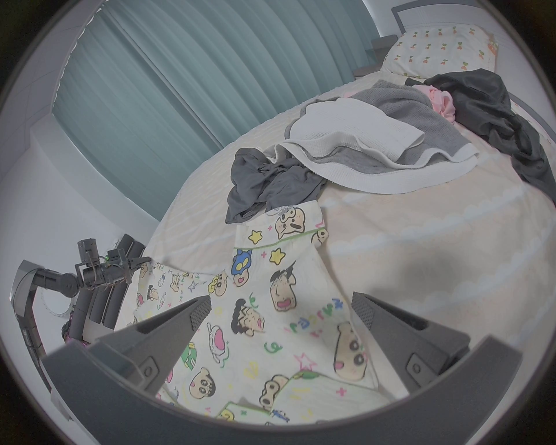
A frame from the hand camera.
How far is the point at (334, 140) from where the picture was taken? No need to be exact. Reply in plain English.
I'd estimate 204 mm.

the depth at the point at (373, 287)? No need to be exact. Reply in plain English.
Depth: 125 mm.

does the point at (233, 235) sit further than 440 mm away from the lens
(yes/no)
no

